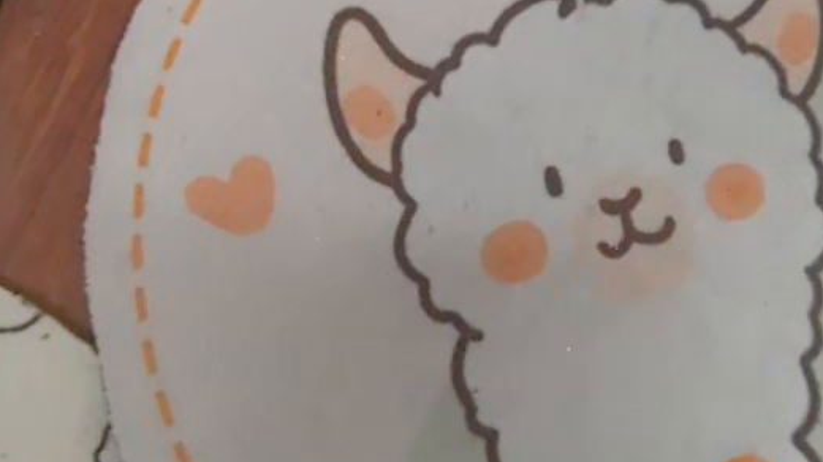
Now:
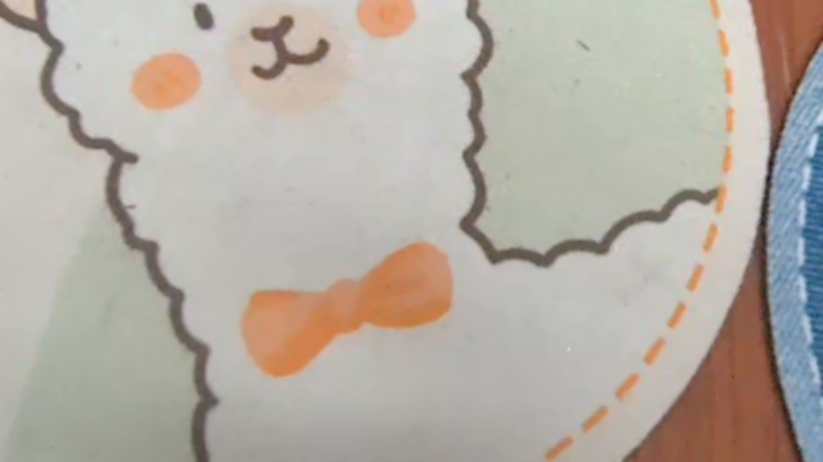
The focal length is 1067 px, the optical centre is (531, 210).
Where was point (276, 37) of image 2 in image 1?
[623, 211]
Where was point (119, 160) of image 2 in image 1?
[465, 337]
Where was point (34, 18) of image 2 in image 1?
[389, 171]
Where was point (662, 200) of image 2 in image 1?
out of view
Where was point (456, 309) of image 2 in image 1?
out of view
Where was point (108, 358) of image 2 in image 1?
out of view
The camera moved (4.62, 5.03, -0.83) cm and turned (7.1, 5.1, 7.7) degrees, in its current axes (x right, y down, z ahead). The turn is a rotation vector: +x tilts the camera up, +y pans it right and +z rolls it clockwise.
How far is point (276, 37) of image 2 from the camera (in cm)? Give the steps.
Match in image 1: (623, 211)
Lens distortion: small, but non-square pixels can throw off triangulation
Depth ~ 18.8 cm
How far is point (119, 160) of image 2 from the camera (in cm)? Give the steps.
Match in image 1: (465, 337)
Lens distortion: small, but non-square pixels can throw off triangulation
Depth ~ 17.5 cm
